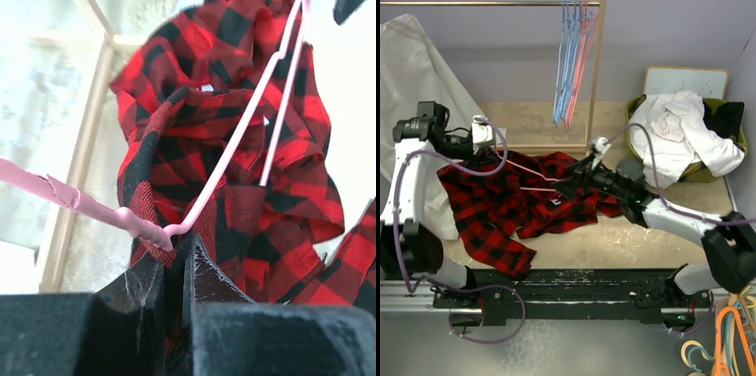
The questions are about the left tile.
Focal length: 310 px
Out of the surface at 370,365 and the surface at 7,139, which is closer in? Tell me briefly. Looks like the surface at 370,365.
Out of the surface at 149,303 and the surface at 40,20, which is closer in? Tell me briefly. Looks like the surface at 149,303.
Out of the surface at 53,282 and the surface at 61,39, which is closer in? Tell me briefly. Looks like the surface at 53,282.
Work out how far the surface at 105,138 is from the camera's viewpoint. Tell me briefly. About 17.4 inches from the camera.
